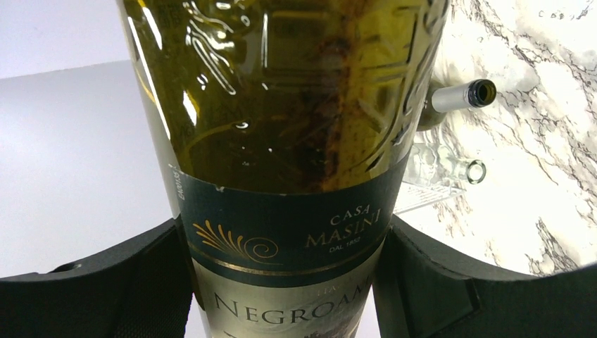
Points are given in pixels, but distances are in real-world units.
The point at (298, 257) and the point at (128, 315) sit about four centimetres from each other.
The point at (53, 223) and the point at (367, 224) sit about seventy-four centimetres from each other.
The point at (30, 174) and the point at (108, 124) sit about eighteen centimetres from each other.
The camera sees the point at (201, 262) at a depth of nine centimetres.
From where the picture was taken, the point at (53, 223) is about sixty-one centimetres away.
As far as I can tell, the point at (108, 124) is sixty-eight centimetres from the camera.
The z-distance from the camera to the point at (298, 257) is eight centimetres.
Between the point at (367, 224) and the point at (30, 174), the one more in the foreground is the point at (367, 224).
